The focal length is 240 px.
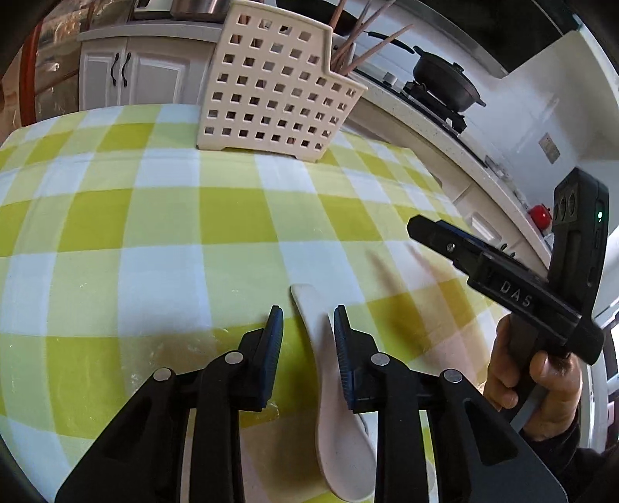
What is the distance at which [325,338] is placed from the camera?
13.6 cm

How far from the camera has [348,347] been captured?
0.089 m

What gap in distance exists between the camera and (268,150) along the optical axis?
22.5cm

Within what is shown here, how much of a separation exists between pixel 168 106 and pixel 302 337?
0.309m

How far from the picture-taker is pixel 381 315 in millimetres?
176

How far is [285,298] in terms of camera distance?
0.150m

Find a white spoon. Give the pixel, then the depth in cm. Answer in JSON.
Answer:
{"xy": [329, 387], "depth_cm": 11.6}

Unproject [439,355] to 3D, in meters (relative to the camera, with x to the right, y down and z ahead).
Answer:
(0.115, 0.089, 0.177)

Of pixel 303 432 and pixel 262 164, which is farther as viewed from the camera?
pixel 262 164

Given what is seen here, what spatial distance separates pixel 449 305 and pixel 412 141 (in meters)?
0.402

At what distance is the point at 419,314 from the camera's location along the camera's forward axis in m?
0.195

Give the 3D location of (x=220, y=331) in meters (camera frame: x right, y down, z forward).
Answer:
(-0.050, 0.042, 0.121)

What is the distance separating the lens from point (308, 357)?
0.134 meters

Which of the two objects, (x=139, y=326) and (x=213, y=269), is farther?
(x=213, y=269)

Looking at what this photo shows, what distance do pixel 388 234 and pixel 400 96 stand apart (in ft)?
1.431

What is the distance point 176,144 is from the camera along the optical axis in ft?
0.614

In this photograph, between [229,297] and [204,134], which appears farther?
[204,134]

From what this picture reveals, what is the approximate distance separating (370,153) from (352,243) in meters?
0.225
